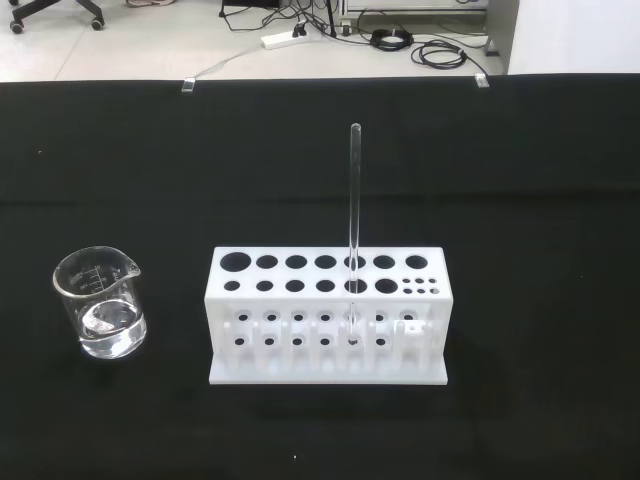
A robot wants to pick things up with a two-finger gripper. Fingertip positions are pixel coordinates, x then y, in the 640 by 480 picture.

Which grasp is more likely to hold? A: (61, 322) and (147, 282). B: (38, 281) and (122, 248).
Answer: A

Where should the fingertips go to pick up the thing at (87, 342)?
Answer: [[52, 306], [147, 274]]

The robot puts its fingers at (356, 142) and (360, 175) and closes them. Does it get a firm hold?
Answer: Yes

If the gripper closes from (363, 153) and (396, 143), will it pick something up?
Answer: No

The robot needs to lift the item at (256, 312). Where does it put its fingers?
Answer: [[330, 158], [377, 163]]

